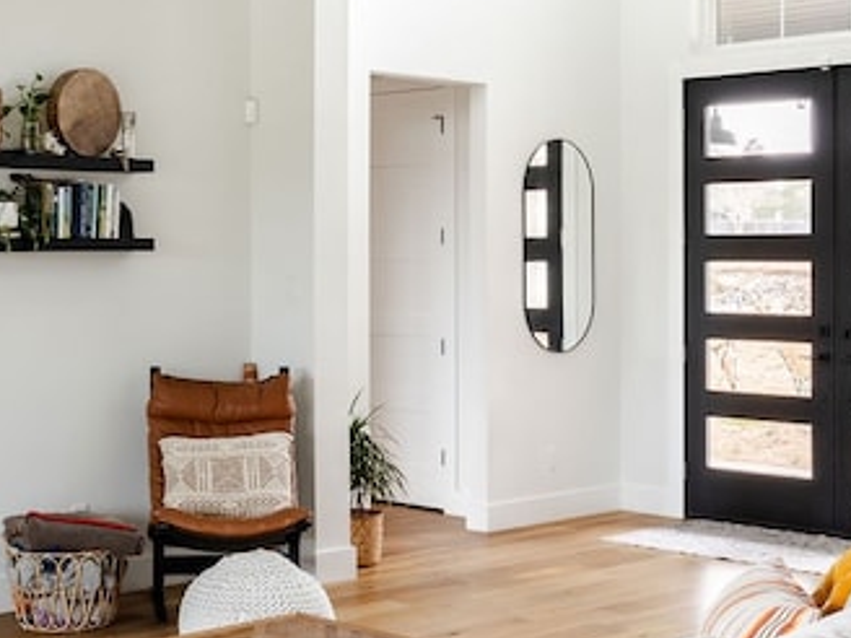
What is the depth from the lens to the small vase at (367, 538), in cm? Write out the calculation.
Opposite edges: (367, 508), (367, 568)
Physical size across the line of sight ≈ 26.2 cm
Size in pixels = 568 − 508 = 60 px
Focal length ≈ 1650 px
Depth = focal length × physical size ÷ size in pixels = 1650 × 26.2 ÷ 60 = 720.5 cm
